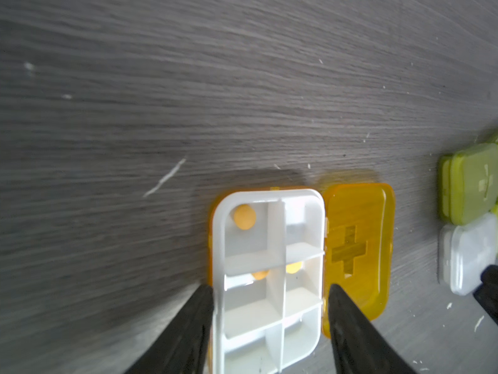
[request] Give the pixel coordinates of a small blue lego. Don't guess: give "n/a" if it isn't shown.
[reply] n/a
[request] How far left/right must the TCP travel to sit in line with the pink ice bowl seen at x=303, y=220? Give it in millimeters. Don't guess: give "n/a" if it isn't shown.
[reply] n/a
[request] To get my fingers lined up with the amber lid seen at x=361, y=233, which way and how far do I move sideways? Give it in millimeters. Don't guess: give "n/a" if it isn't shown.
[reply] 71 to the right
